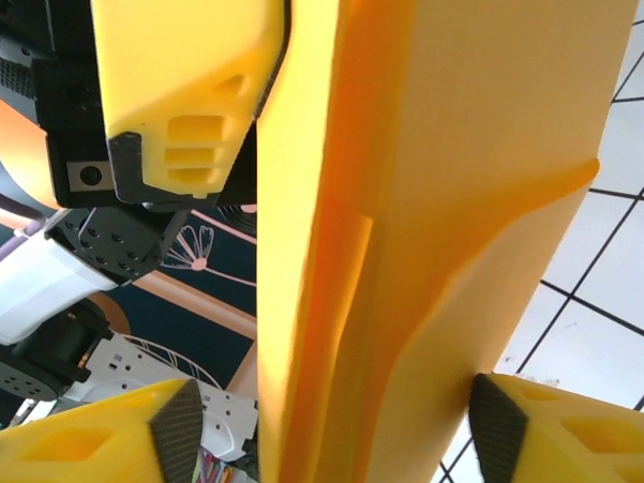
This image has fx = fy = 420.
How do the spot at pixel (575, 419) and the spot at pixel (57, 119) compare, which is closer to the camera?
The spot at pixel (575, 419)
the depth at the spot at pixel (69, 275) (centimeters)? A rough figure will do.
Roughly 28 centimeters
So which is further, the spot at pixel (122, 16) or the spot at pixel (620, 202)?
The spot at pixel (620, 202)
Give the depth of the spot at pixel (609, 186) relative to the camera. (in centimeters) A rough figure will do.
Roughly 39 centimeters
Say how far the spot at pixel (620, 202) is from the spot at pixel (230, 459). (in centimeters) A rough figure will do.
Roughly 48 centimeters
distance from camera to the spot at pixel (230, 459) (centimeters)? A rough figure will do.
Roughly 48 centimeters
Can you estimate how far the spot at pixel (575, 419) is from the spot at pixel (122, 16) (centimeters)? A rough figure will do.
Roughly 10 centimeters
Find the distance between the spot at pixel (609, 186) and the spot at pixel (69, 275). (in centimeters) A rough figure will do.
Roughly 45 centimeters
